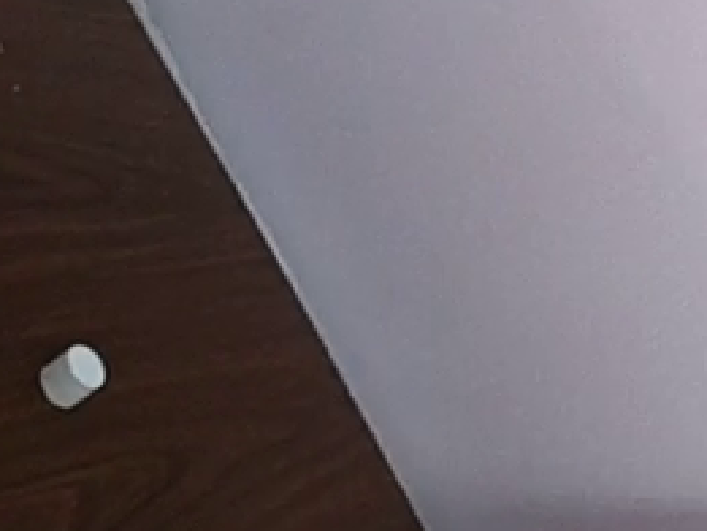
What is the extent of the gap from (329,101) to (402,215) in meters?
0.118

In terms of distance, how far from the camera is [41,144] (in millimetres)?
534

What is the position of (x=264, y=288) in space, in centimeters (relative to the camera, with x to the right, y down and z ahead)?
(-6.6, 1.7, 67.5)

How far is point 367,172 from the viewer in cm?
76.5

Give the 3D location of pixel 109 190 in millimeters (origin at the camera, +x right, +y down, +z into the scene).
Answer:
(-156, -50, 572)

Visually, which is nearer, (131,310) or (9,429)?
(9,429)

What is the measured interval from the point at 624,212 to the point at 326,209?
25.0 cm

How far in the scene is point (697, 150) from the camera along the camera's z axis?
66.9cm

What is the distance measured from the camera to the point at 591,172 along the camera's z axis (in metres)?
0.699

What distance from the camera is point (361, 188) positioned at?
768mm

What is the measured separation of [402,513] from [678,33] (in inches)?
16.78

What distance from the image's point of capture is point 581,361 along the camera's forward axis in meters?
0.705

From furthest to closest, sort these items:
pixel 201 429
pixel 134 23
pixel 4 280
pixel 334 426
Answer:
pixel 134 23, pixel 334 426, pixel 201 429, pixel 4 280

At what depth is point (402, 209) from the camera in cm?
75.4

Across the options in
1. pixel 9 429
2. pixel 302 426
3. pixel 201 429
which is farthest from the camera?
pixel 302 426

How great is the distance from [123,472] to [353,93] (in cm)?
43.2

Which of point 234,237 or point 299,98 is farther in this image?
point 299,98

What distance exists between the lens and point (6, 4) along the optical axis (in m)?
0.593

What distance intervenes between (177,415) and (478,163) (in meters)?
0.348

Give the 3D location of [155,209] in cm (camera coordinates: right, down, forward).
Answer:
(-13.3, -3.8, 60.6)

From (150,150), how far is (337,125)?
18.8 cm

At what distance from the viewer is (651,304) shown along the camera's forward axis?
0.684 m
